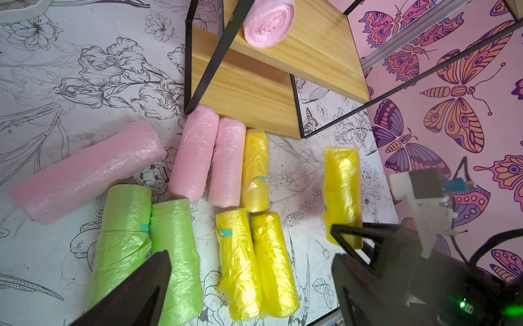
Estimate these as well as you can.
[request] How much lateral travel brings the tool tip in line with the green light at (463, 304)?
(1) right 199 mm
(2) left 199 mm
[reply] (1)
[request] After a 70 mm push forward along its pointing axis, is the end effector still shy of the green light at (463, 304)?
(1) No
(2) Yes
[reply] (1)
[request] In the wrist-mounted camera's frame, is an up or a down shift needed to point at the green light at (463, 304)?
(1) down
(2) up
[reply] (1)
